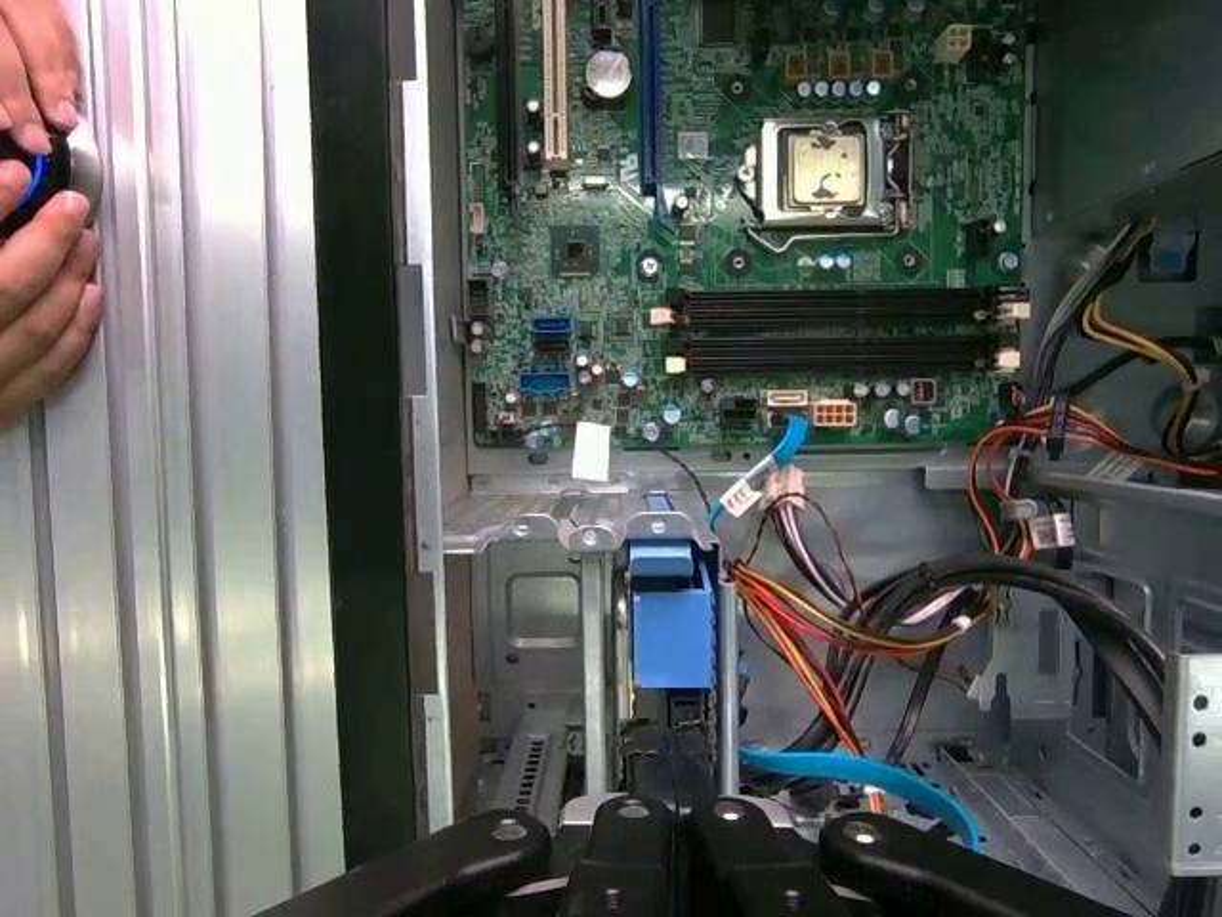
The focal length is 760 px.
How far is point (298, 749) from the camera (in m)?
0.371
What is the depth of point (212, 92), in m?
0.345
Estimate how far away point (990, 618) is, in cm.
30.0
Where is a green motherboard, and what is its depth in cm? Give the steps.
Position in the image: (745, 209)
Edges: (468, 224), (1022, 224)
Apparent span = 1022 - 468 = 554 px
Physical span ≈ 24.4 cm
Distance from the camera = focal length · physical span / apparent span = 760 · 24.4 / 554 = 33.5 cm
